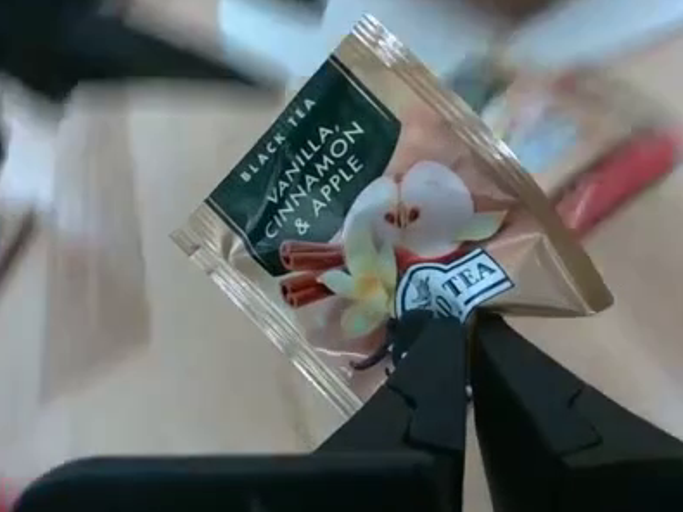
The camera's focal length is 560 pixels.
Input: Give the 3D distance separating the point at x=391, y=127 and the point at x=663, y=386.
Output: 90 mm
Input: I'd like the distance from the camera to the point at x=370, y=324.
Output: 114 mm
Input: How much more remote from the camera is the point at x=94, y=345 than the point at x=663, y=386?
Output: 93 mm
